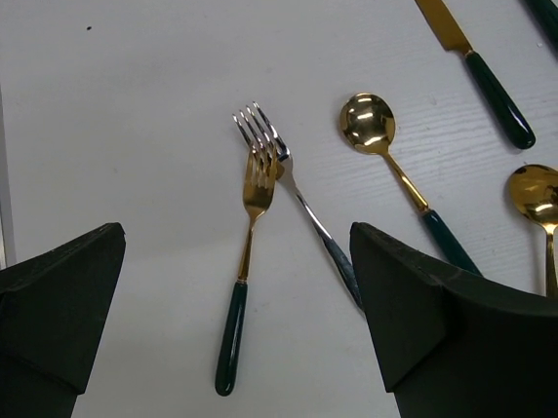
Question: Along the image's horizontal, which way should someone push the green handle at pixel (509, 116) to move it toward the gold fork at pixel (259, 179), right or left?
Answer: left

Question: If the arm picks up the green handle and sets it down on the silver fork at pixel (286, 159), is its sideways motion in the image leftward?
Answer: yes

